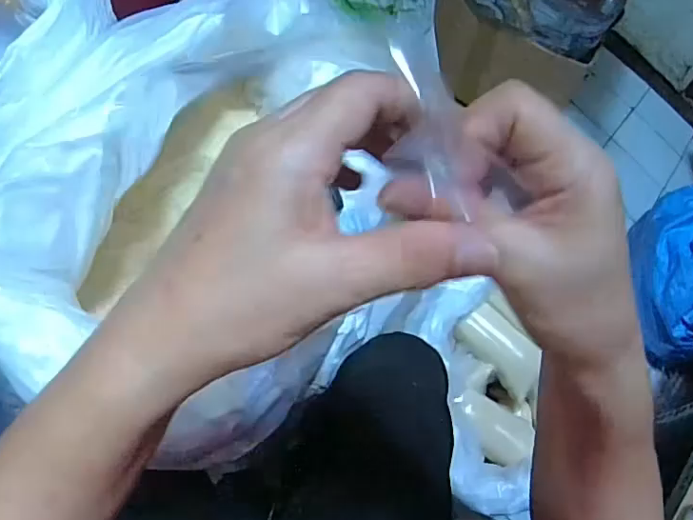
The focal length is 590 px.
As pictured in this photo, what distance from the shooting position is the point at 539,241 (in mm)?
197

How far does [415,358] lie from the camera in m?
0.65

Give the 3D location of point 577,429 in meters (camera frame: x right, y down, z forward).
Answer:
(0.109, 0.072, 0.248)

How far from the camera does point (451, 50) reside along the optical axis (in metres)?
1.25

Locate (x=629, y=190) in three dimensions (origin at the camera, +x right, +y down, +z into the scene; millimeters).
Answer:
(744, -205, 1400)

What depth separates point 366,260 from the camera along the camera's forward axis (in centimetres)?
18.4

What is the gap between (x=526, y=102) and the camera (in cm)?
18.8

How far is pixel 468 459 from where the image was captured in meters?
0.66

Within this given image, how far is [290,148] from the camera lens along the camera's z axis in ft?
0.59

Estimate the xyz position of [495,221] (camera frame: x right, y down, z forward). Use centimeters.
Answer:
(5.2, -1.4, 20.0)

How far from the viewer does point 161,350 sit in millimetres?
183

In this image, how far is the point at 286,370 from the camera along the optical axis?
406 mm
